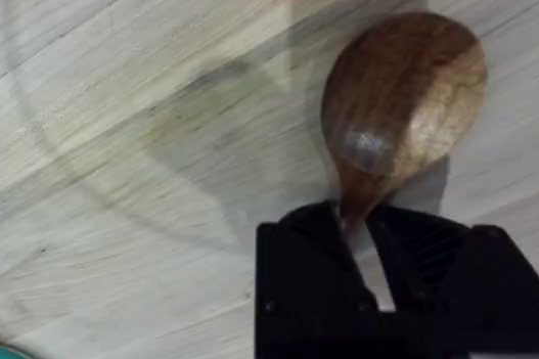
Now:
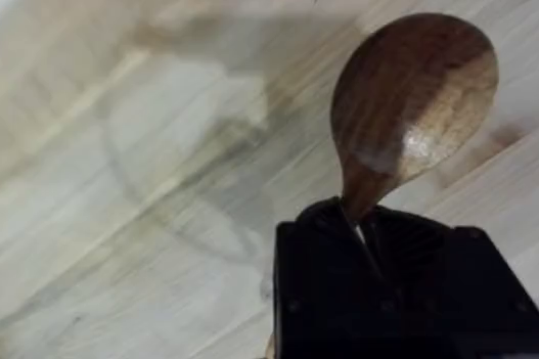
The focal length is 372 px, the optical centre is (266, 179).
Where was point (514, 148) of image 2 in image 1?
out of view
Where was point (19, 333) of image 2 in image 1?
out of view
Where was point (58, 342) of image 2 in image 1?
[12, 276]
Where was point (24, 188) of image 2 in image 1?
out of view
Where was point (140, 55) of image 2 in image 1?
out of view
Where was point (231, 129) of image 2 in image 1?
out of view
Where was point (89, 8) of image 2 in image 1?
out of view
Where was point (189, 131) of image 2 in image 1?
out of view
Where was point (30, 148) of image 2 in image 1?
out of view
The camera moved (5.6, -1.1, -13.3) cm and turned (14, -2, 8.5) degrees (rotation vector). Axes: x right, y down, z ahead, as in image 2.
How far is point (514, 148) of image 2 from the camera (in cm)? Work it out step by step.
Match in image 1: out of view, so can't triangulate
Depth ≈ 30.9 cm
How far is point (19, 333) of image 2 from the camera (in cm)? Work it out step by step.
Match in image 1: out of view, so can't triangulate
Depth ≈ 35.8 cm
